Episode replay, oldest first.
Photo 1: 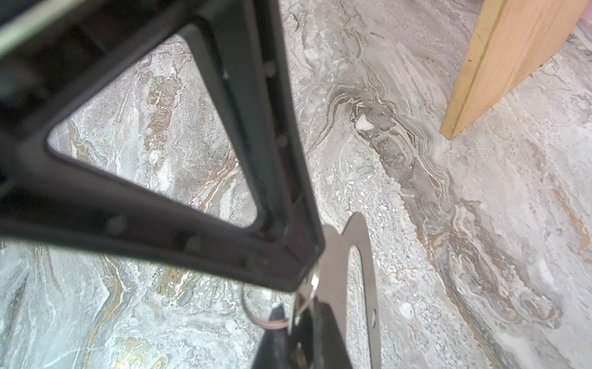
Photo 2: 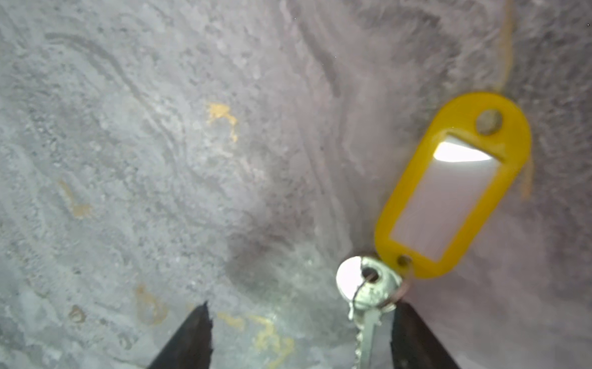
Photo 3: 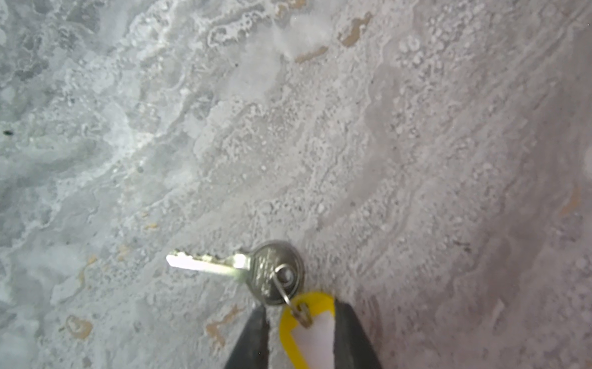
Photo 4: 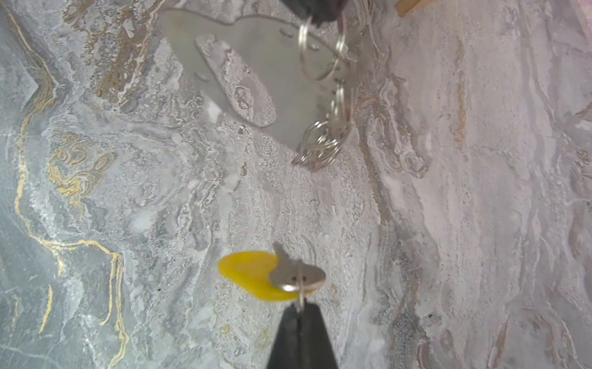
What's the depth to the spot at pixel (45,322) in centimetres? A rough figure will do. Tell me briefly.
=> Roughly 27 cm.
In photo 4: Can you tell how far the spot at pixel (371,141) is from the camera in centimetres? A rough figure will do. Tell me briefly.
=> 34 cm or so.
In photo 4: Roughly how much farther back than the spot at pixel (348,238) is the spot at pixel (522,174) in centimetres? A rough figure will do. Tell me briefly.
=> About 5 cm further away.
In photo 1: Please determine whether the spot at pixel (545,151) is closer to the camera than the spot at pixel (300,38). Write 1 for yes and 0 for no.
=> 1
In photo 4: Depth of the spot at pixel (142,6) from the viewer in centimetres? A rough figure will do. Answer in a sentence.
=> It's 28 cm away.
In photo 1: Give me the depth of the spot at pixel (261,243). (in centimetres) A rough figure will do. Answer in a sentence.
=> That's 7 cm.
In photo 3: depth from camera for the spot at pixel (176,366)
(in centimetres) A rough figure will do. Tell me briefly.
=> Around 12 cm.
